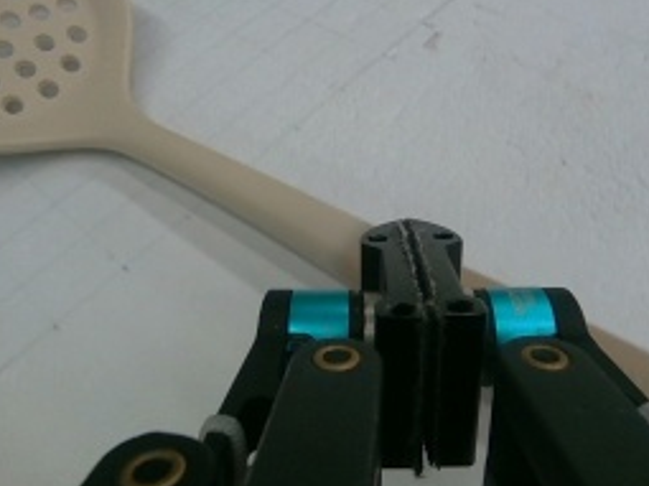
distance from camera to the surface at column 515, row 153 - 17 centimetres
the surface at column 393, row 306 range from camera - 8 centimetres
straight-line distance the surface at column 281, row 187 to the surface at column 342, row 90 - 5 centimetres
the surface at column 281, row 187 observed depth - 17 centimetres
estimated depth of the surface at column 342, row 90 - 19 centimetres
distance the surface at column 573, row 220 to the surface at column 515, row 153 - 3 centimetres
